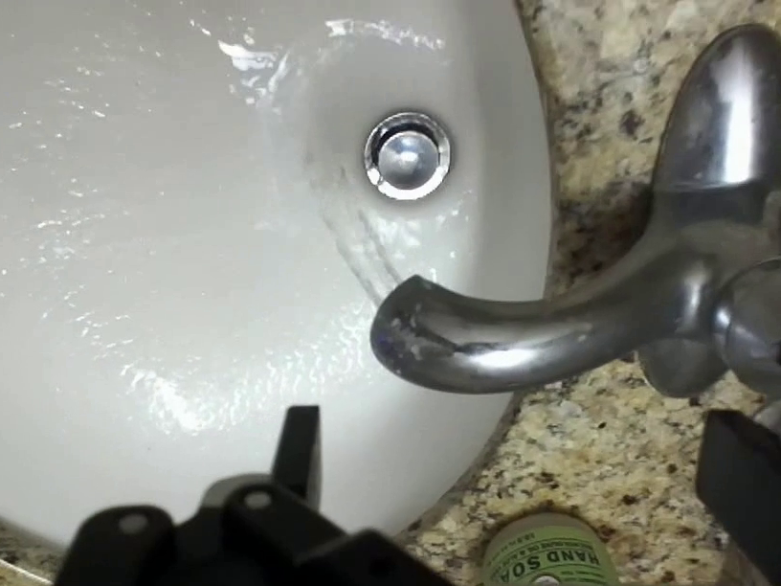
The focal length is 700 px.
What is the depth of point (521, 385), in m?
0.237
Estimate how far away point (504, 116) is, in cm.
40.2
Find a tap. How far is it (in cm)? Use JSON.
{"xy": [663, 291], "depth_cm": 24.3}
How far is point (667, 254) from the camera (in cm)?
24.9
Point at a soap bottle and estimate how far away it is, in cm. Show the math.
Location: (547, 554)
Opposite edges: (484, 549), (608, 549)
Span in pixels = 608 − 484 = 124 px
Real span ≈ 6.3 cm
Depth = focal length × real span ÷ span in pixels = 700 × 6.3 ÷ 124 = 35.6 cm
